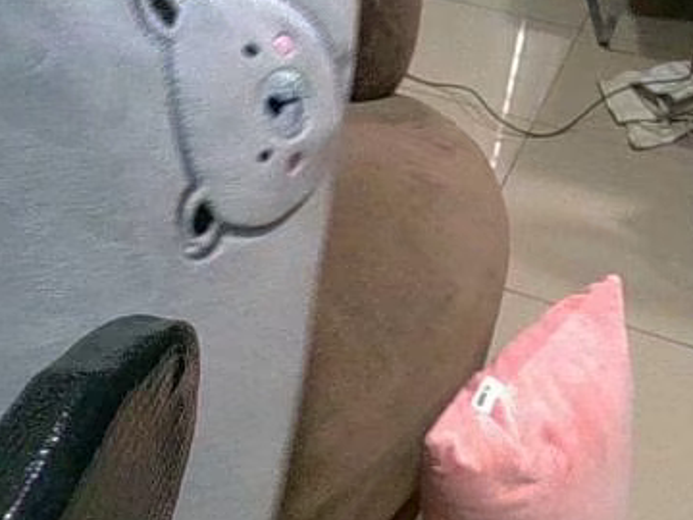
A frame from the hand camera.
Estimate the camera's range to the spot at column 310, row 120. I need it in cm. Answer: 25.8cm
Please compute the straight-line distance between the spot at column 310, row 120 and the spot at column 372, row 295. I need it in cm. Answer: 37.5cm
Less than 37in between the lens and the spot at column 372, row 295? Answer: yep
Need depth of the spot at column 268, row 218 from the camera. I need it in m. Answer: 0.250m
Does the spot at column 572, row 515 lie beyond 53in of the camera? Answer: nope
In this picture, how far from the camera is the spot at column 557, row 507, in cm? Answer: 59.7cm
